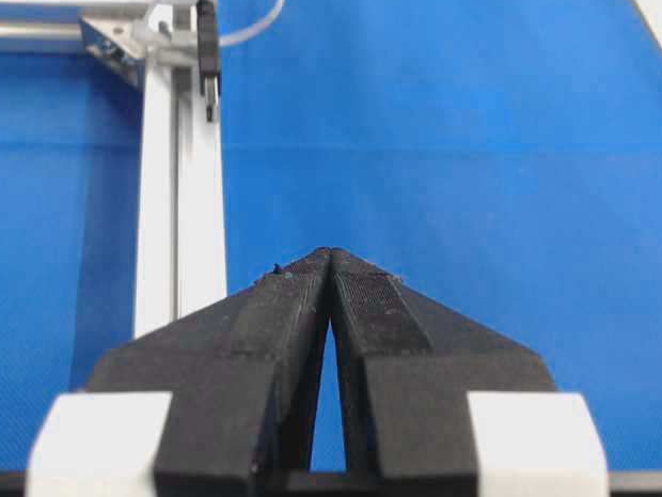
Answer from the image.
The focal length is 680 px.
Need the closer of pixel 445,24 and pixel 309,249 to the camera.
Pixel 309,249
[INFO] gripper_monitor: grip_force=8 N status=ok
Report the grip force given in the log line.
8 N
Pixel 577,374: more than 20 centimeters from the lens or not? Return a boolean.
True
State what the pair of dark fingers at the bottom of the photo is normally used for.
They are used to grip and hold objects.
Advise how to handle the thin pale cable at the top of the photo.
Gently, without kinking or yanking it.
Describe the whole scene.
A dark two-fingered gripper with white patches reaches in from the bottom, its tips close together. Behind it is a blue surface, with a pale metal-looking frame on the left. A thin black piece with a metallic tip and a pale cable are near the top of the frame.
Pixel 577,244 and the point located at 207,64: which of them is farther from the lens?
Pixel 577,244
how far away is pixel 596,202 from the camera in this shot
Around 31.4 centimeters
